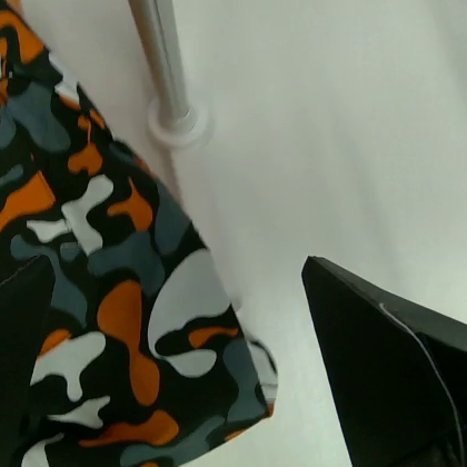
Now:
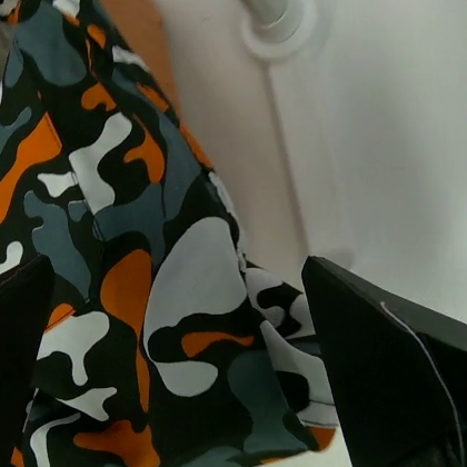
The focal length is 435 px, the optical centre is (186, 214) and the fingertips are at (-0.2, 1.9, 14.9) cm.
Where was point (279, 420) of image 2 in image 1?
[253, 388]
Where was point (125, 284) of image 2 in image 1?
[118, 308]
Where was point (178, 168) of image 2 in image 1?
[172, 217]
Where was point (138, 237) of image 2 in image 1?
[127, 271]
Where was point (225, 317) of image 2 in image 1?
[218, 318]
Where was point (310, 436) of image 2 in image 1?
[266, 404]
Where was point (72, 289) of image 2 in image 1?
[68, 316]
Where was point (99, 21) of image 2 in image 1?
[93, 107]
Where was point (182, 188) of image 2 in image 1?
[179, 230]
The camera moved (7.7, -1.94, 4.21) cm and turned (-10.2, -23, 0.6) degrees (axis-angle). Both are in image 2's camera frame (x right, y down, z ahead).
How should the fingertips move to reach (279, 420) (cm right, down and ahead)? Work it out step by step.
In image 1: (253, 388)
Lens distortion: small
Without the rotation = (253, 388) rotated by (10.2, 23, -0.6) degrees = (447, 320)
Shift in x = 447 - 279 = 168 px
Pixels from centre = 447 - 186 = 261 px
Depth = (focal length * move right - pixels from centre * move ahead) / shift = (435 * 7.7 - 261 * 4.21) / 168 = (3349.5 - 1098.81) / 168 = 2250.69 / 168 = 13.4 cm
Right of the camera = (x - centre x) * depth / focal length = (279 - 186) * 13.4 / 435 = 2.9 cm
Down from the camera = (y - centre y) * depth / focal length = (420 - 214) * 13.4 / 435 = 6.3 cm
From the fingertips = (right, down, depth) - fingertips = (2.9, 6.3, 13.4) - (-0.2, 1.9, 14.9) = (3.1, 4.4, -1.5) cm
Between the fingers? maybe
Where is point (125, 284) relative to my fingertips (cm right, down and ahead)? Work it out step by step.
In image 1: (118, 308)
Lens distortion: small
Without the rotation = (118, 308) rotated by (10.2, 23, -0.6) degrees = (296, 229)
Shift in x = 296 - 125 = 171 px
Pixels from centre = 296 - 186 = 110 px
Depth = (focal length * move right - pixels from centre * move ahead) / shift = (435 * 7.7 - 110 * 4.21) / 171 = (3349.5 - 463.1) / 171 = 2886.4 / 171 = 16.9 cm
Right of the camera = (x - centre x) * depth / focal length = (125 - 186) * 16.9 / 435 = -2.4 cm
Down from the camera = (y - centre y) * depth / focal length = (284 - 214) * 16.9 / 435 = 2.7 cm
From the fingertips = (right, down, depth) - fingertips = (-2.4, 2.7, 16.9) - (-0.2, 1.9, 14.9) = (-2.2, 0.8, 2.0) cm
Between the fingers? no
